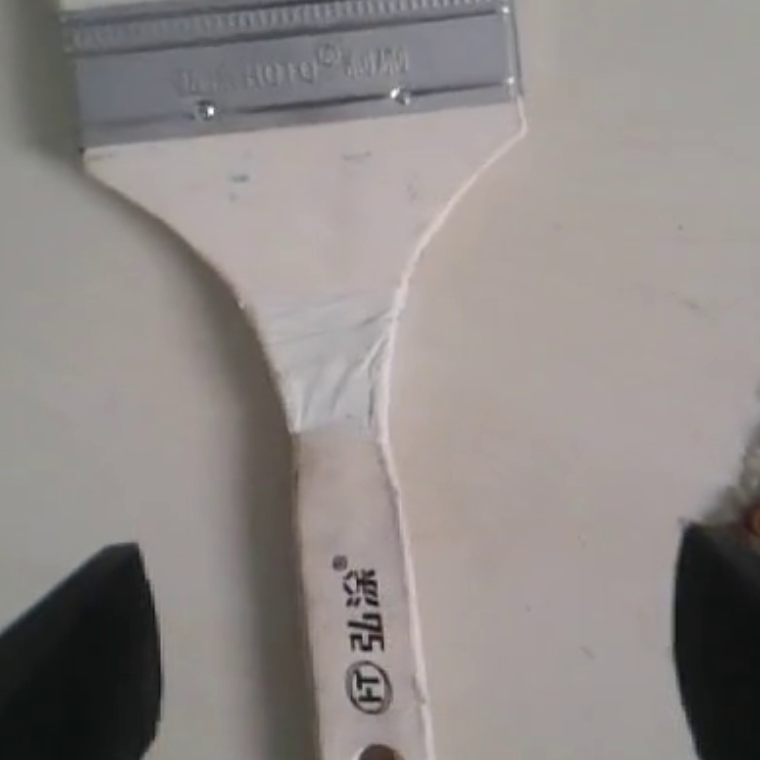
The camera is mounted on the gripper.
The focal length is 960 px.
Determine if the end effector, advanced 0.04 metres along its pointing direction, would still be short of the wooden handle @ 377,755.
Yes
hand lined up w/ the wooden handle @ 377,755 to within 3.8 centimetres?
No
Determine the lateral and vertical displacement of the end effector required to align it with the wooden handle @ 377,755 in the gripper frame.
Left 0.007 metres and down 0.090 metres
